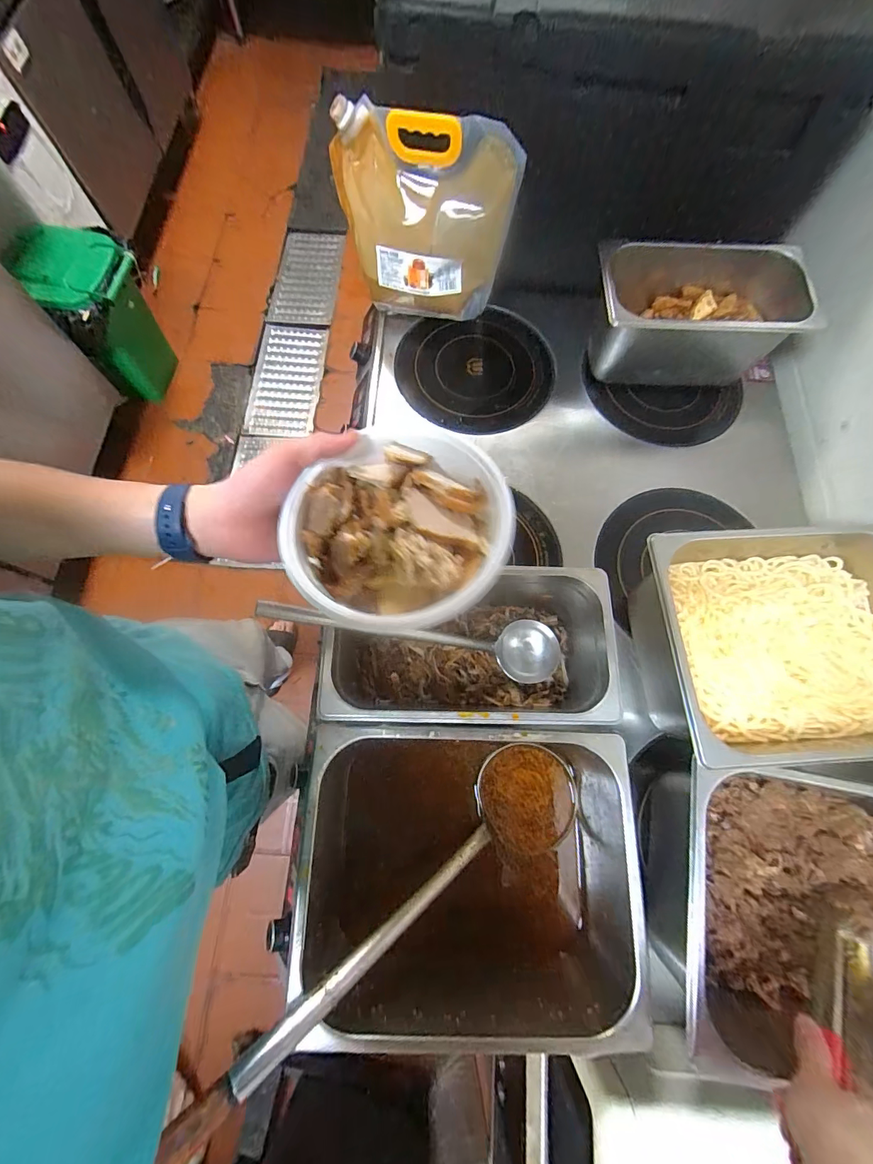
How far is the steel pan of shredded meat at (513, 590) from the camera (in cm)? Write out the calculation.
Endpoints: (327, 642), (617, 649)
Real span ≈ 34.9 cm
Span in the image = sqrt((617 - 327)^2 + (649 - 642)^2) = 290 px
Focal length ≈ 420 px
Distance from the camera = focal length * real span / span in the image = 420 * 34.9 / 290 = 50.5 cm
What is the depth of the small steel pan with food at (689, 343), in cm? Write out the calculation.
Endpoints: (597, 317), (821, 323)
Real span ≈ 36.7 cm
Span in the image = sqrt((821 - 597)^2 + (323 - 317)^2) = 224 px
Distance from the camera = focal length * real span / span in the image = 420 * 36.7 / 224 = 68.8 cm
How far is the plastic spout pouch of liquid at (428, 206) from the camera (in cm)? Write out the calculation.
Endpoints: (429, 111), (430, 317)
Real span ≈ 32.5 cm
Span in the image = sqrt((430 - 429)^2 + (317 - 111)^2) = 206 px
Distance from the camera = focal length * real span / span in the image = 420 * 32.5 / 206 = 66.3 cm
